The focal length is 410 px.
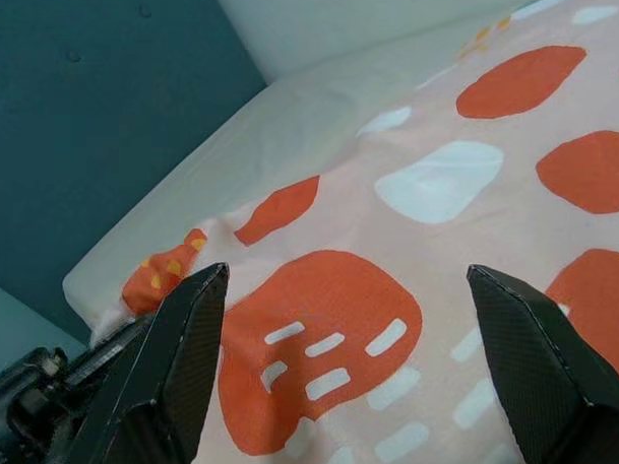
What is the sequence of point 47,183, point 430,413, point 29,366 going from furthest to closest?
point 47,183 → point 29,366 → point 430,413

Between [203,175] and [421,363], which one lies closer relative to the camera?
[421,363]

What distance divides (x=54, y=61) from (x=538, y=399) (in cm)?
111.8

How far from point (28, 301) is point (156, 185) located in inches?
15.04

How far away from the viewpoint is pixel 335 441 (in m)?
0.133

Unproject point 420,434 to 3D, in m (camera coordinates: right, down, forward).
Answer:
(0.034, 0.061, 0.125)

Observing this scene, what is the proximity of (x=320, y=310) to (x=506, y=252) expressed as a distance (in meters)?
0.072

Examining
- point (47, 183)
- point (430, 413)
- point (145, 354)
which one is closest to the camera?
point (145, 354)

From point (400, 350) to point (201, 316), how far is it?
0.080 m

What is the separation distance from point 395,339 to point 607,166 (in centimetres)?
10.0

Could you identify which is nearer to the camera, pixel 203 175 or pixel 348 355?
pixel 348 355

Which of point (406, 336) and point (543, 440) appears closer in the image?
point (543, 440)

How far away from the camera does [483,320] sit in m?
0.107

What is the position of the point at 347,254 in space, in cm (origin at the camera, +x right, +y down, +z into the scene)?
(1.6, 0.9, 17.6)

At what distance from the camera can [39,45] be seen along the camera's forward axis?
2.963 feet

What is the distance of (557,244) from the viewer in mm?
140

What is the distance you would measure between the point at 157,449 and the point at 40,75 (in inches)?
42.73

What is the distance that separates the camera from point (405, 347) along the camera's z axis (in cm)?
14.2

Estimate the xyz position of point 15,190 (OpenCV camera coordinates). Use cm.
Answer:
(-65.0, -9.2, 91.1)

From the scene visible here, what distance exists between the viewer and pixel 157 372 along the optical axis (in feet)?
0.233

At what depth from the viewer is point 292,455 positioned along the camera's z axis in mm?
135

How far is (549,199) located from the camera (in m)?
0.150

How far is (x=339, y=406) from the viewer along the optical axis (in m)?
0.139
